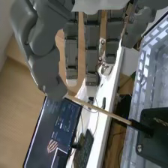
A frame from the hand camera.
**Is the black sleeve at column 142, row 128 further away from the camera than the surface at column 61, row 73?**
nope

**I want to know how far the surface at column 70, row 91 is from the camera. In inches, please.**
103.8 in

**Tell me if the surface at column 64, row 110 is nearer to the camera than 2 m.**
yep

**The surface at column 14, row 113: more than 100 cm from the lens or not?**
yep

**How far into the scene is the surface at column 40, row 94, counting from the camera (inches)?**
101.5 in

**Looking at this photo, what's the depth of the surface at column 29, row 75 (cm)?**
259.4 cm

